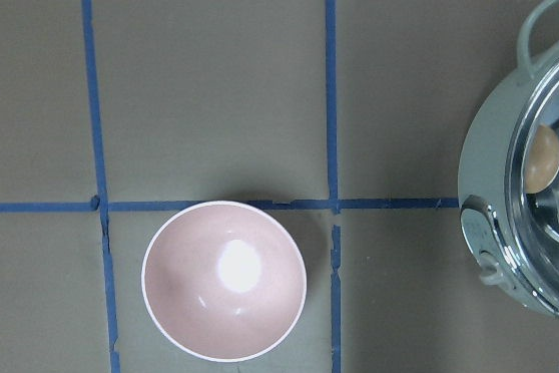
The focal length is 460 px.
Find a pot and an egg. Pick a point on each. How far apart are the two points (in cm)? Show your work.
Pot: pixel (552, 270), depth ≈ 36.5 cm
Egg: pixel (543, 160), depth ≈ 39.1 cm
Offset across the image ≈ 9.1 cm
Depth offset = 39.1 - 36.5 = 2.6 cm
Distance = √(offset across the image² + depth offset²) = √(9.1² + 2.6²) = 9.5 cm
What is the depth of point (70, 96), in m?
0.478
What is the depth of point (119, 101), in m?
0.477
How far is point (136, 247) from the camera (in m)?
0.497
